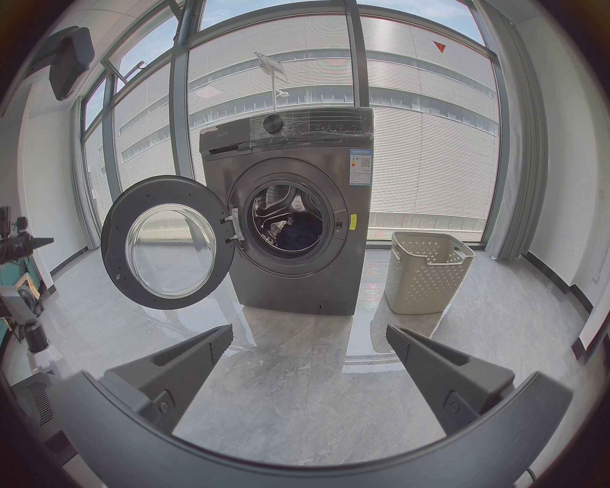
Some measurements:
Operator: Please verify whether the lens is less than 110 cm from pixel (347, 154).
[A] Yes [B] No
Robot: A
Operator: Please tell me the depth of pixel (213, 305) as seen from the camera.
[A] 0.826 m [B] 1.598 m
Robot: A
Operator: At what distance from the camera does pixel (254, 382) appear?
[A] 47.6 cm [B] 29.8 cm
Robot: A
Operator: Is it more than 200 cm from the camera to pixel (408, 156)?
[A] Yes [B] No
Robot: B
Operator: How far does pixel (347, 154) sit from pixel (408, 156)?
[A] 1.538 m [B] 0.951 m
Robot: B
